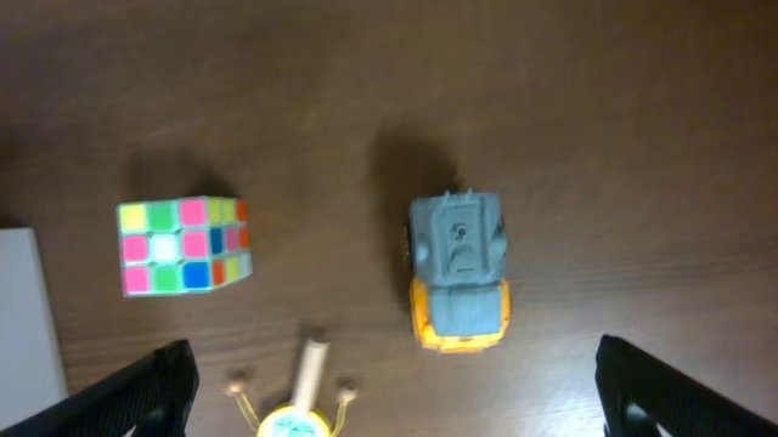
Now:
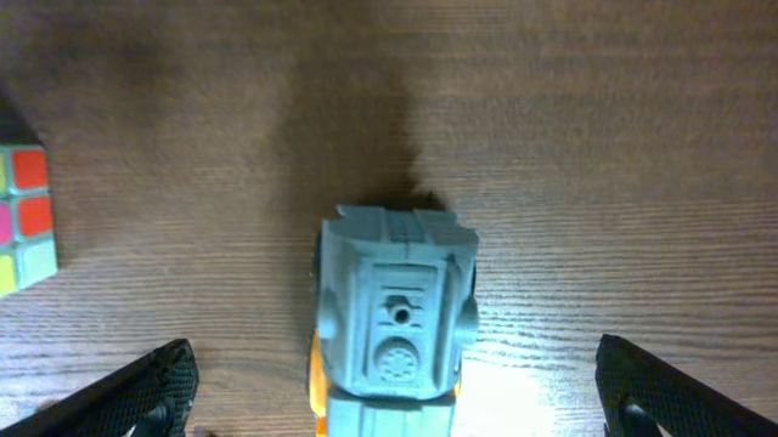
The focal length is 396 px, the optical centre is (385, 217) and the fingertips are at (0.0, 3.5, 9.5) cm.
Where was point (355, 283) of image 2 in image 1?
[435, 220]
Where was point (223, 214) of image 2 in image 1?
[344, 225]
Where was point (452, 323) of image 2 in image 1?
[490, 234]
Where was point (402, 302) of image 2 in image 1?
[461, 225]
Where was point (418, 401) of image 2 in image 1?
[480, 284]
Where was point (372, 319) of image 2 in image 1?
[447, 239]
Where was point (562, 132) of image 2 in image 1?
[547, 142]
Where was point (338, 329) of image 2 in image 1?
[429, 250]
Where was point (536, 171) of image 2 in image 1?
[534, 167]
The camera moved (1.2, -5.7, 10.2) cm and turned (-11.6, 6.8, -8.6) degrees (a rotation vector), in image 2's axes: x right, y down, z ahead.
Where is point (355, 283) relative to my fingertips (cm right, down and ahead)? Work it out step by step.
In image 1: (435, 220)
Lens distortion: small
Corrected for the turn = (435, 220) rotated by (11.6, -6.8, 8.6) degrees = (393, 143)
Parallax in y = 143 - 283 = -140 px
Pixels from centre = 143 - 217 = -74 px
Depth = (focal length * move down - pixels from centre * move ahead) / parallax = (396 * (-5.7) - (-74) * 10.2) / (-140) = (-2257.2 - (-754.8)) / (-140) = -1502.4 / (-140) = 10.7 cm
Right of the camera = (x - centre x) * depth / focal length = (355 - 385) * 10.7 / 396 = -0.8 cm
Down from the camera = (y - centre y) * depth / focal length = (283 - 217) * 10.7 / 396 = 1.8 cm
Offset = (right, down, depth) - fingertips = (-0.8, 1.8, 10.7) - (0.0, 3.5, 9.5) = (-0.8, -1.7, 1.2) cm
If I closed now, would that point be between the fingertips? no
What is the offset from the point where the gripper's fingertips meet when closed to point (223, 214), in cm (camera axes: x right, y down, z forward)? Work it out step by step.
In image 1: (344, 225)
Lens distortion: small
Corrected for the turn = (344, 225) rotated by (11.6, -6.8, 8.6) degrees = (300, 133)
Parallax in y = 133 - 214 = -81 px
Pixels from centre = 133 - 217 = -84 px
Depth = (focal length * move down - pixels from centre * move ahead) / parallax = (396 * (-5.7) - (-84) * 10.2) / (-81) = (-2257.2 - (-856.8)) / (-81) = -1400.4 / (-81) = 17.3 cm
Right of the camera = (x - centre x) * depth / focal length = (223 - 385) * 17.3 / 396 = -7.1 cm
Down from the camera = (y - centre y) * depth / focal length = (214 - 217) * 17.3 / 396 = -0.1 cm
Offset = (right, down, depth) - fingertips = (-7.1, -0.1, 17.3) - (0.0, 3.5, 9.5) = (-7.1, -3.6, 7.8) cm
If I closed now, would that point be between the fingertips? no
